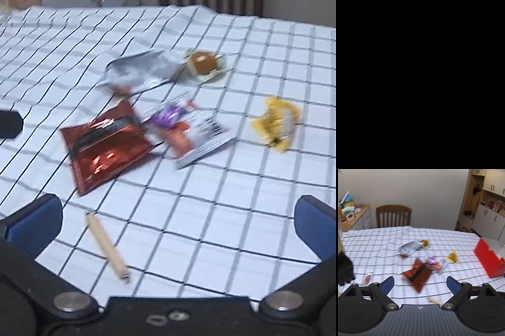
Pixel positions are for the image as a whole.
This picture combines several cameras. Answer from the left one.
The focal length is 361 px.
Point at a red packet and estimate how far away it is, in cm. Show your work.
Position in the image: (105, 148)
Opposite edges: (70, 163), (142, 127)
Apparent size = sqrt((142 - 70)^2 + (163 - 127)^2) = 80 px
Actual size ≈ 9.2 cm
Distance = focal length * actual size / apparent size = 361 * 9.2 / 80 = 41.5 cm
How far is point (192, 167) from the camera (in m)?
0.401
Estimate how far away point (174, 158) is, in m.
0.414
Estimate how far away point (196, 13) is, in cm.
67.6
